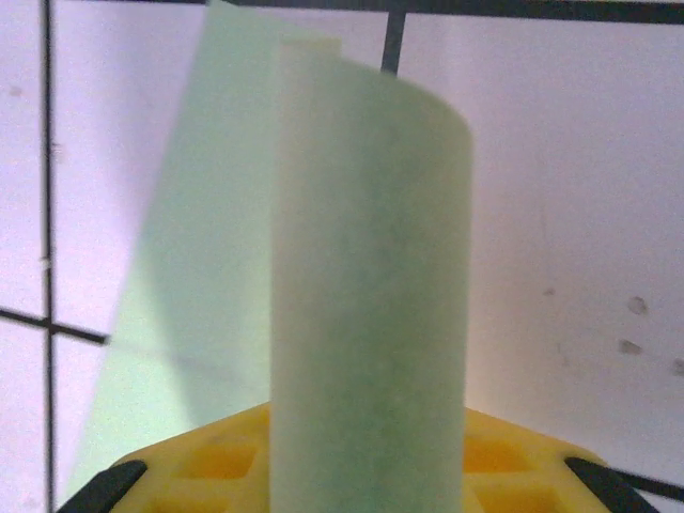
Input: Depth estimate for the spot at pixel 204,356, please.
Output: 12.3 centimeters
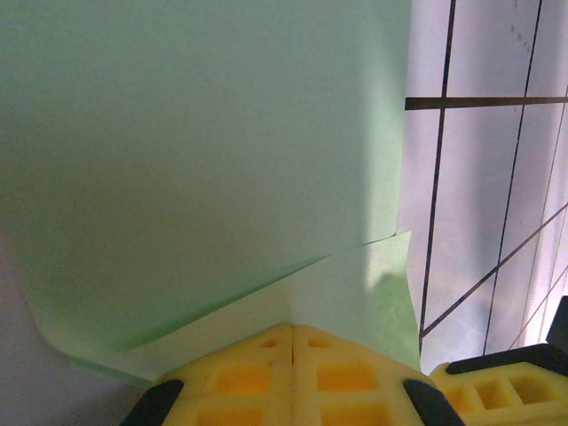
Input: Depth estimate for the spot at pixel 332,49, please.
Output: 8.5 centimeters
